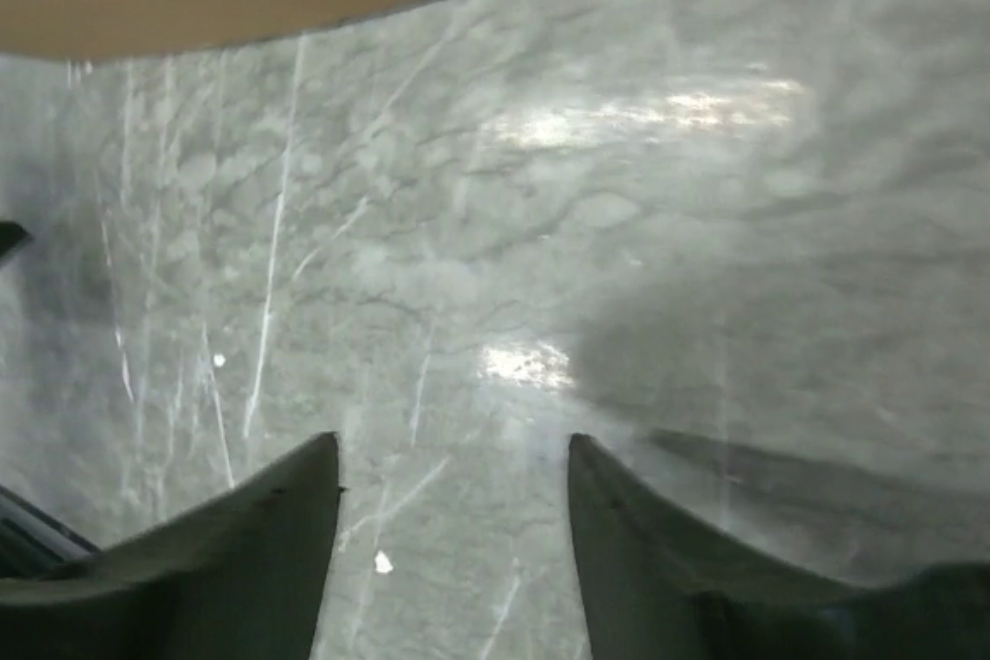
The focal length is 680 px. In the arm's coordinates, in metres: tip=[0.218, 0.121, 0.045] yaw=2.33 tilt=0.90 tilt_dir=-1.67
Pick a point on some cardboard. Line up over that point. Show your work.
Cardboard: pixel (55, 9)
Going straight down, the gripper lands at: (545, 412)
Error right in the picture: about -0.154 m
Error up in the picture: about 0.113 m
Picture right, in the arm's axes = (cos(yaw), sin(yaw)) = (cos(2.33), sin(2.33)) = (-0.688, 0.725)
Picture up, in the arm's axes = (-sin(yaw), cos(yaw)) = (-0.725, -0.688)
Move = error right * picture right + error up * picture up = -0.154 * (-0.688, 0.725) + 0.113 * (-0.725, -0.688) = (0.024, -0.189) m
Target = tip + move = (0.218, 0.121) + (0.024, -0.189) = (0.242, -0.068) m
Length of the move = sqrt(0.024^2 + (-0.189)^2) = 0.191 m
Lined up before moving (within 0.02 m)? 0.191 >= 0.02, so no
